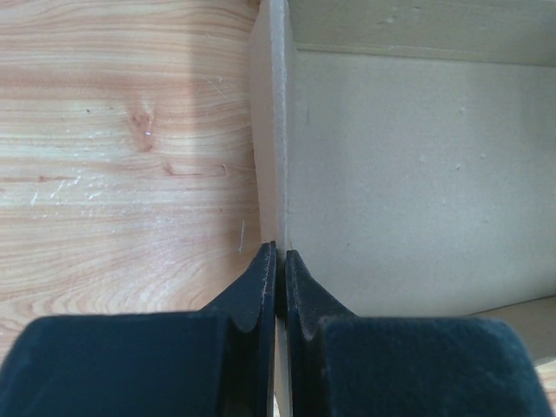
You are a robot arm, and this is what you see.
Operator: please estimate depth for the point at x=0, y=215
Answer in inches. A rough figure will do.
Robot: 8 inches
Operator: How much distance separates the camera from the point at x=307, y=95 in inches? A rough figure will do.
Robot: 8 inches
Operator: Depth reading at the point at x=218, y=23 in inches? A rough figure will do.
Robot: 9 inches
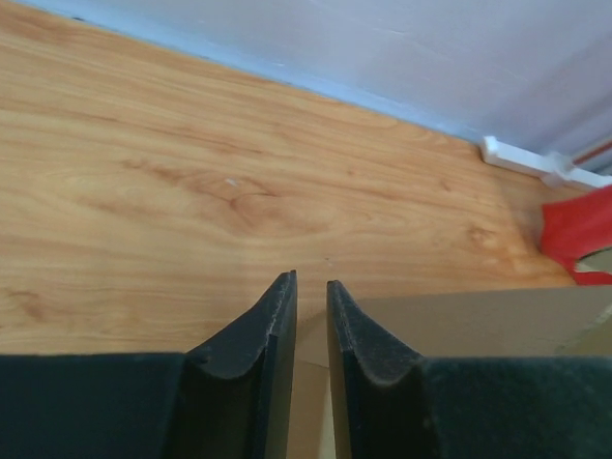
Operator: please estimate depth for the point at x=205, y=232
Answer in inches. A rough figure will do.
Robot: 13 inches
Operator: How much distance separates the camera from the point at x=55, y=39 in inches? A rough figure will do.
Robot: 13 inches
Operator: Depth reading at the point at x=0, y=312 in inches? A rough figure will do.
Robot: 9 inches
